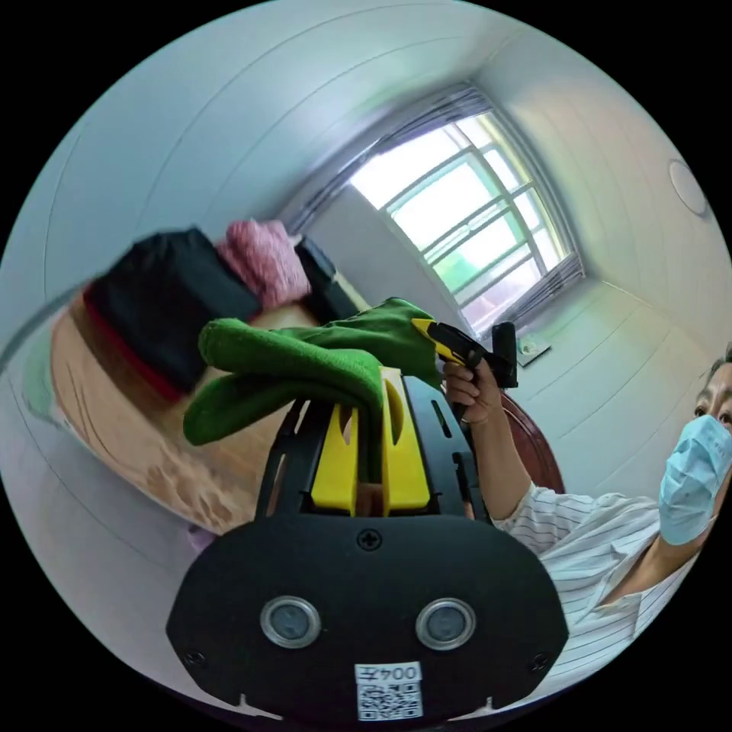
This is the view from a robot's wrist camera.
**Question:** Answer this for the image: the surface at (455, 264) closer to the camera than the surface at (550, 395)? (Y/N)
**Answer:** N.

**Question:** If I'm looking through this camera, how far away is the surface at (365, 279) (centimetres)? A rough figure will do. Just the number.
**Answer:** 324

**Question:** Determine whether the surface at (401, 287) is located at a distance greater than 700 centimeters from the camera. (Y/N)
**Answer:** N.

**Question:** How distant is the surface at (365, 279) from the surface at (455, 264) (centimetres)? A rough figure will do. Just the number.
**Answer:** 153

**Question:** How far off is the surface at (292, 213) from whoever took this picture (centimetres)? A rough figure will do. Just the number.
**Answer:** 233

